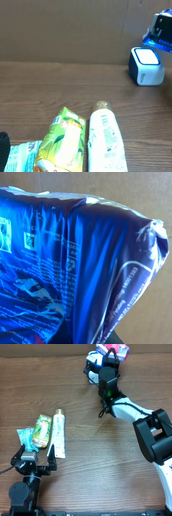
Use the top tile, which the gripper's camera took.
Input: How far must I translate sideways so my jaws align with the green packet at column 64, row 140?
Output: 3.7 cm left
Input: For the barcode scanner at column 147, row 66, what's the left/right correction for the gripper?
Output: 18.0 cm right
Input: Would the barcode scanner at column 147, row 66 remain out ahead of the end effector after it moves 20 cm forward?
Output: yep
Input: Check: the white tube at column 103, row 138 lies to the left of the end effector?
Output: nope
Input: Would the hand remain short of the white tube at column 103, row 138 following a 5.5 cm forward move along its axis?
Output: yep
